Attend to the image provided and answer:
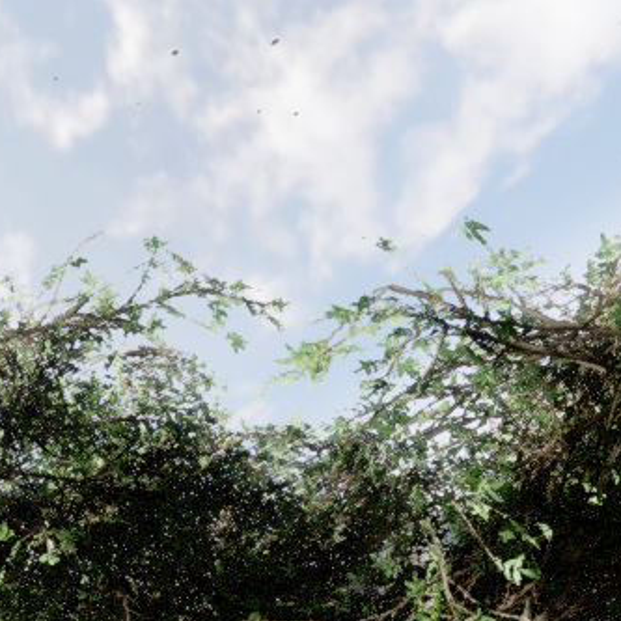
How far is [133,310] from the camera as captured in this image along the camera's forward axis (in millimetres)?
3410

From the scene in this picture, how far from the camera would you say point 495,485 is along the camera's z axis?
250 cm

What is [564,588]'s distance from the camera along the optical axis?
3173mm

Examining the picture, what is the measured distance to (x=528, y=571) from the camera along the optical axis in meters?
2.25

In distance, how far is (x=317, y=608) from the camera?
3229 millimetres

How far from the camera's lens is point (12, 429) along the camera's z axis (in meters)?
3.37

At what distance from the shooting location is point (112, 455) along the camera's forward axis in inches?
153
